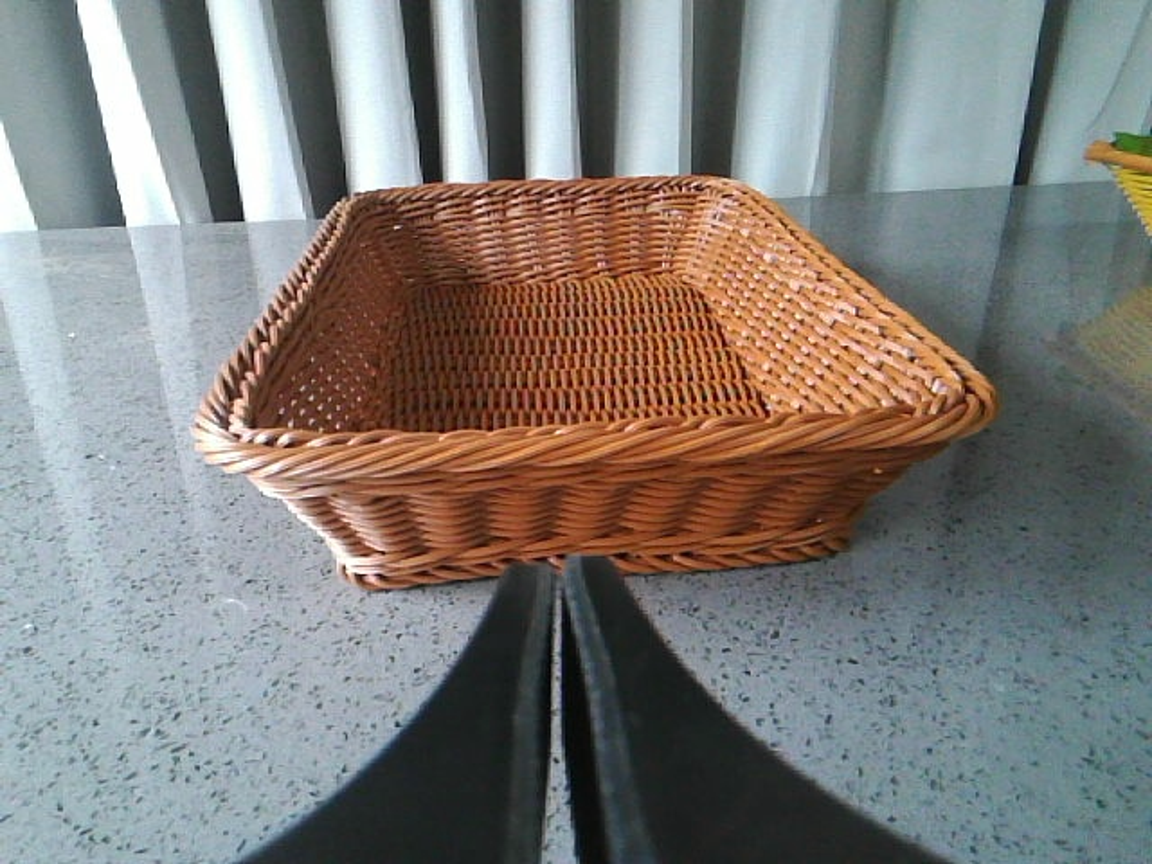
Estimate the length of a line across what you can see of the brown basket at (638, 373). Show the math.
Actual span ≈ 24.4 cm
Opposite edges: (205, 398), (954, 354)
Span in the image = √((954 − 205)² + (398 − 354)²) = 750 px
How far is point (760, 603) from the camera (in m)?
0.287
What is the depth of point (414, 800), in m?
0.064
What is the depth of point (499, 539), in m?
0.286
